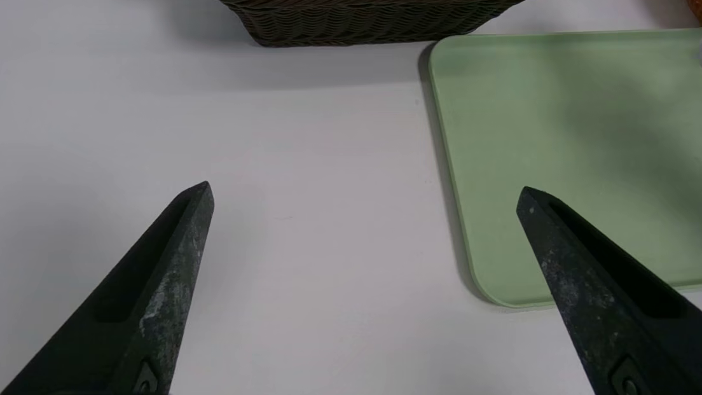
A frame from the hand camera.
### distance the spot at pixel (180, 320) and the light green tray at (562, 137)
409 mm.

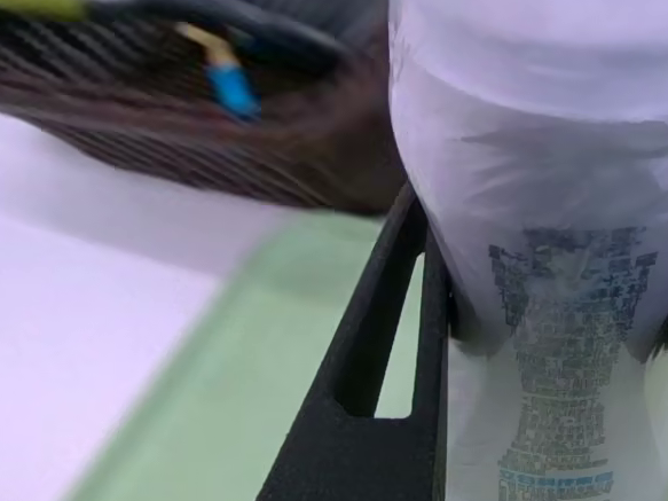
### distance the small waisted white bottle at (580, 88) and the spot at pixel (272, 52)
362 mm.

